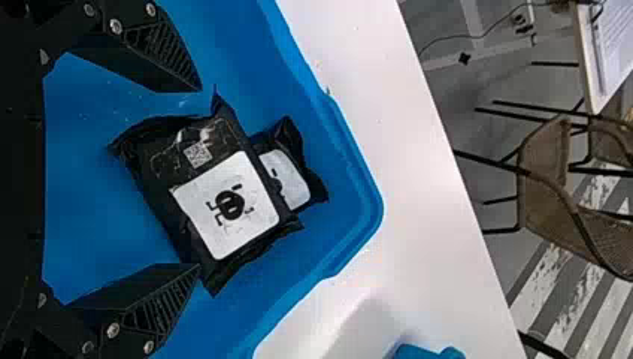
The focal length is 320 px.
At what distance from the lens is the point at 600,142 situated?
62.24 inches

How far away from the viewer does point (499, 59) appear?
6.025ft

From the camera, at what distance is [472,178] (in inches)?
71.32

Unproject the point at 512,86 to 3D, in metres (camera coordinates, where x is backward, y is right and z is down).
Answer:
(-1.938, 1.185, -0.558)

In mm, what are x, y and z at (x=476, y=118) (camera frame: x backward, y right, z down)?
(-1789, 890, -330)

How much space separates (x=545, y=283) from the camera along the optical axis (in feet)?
8.191

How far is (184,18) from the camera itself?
0.803 ft

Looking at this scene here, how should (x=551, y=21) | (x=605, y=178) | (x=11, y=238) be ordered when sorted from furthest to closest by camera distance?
1. (x=605, y=178)
2. (x=551, y=21)
3. (x=11, y=238)

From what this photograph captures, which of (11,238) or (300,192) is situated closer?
(11,238)

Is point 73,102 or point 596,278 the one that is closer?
point 73,102

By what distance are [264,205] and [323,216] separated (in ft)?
0.247

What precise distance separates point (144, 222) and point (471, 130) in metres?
1.838

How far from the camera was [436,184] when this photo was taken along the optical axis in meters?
0.444

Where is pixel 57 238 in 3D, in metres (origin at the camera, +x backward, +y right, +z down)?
(-0.216, -0.175, 0.041)

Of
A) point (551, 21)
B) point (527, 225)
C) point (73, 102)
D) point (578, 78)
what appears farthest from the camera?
point (578, 78)

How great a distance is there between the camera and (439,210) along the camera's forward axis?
0.454 m

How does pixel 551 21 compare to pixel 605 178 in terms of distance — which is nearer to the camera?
pixel 551 21

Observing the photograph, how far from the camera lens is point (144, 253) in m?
0.249

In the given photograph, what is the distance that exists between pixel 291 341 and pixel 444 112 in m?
1.551

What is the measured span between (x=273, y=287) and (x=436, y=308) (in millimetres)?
317

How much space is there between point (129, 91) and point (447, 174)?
0.393 metres

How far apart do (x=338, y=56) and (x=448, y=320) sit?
42.2 cm

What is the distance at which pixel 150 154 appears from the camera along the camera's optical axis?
0.692 feet
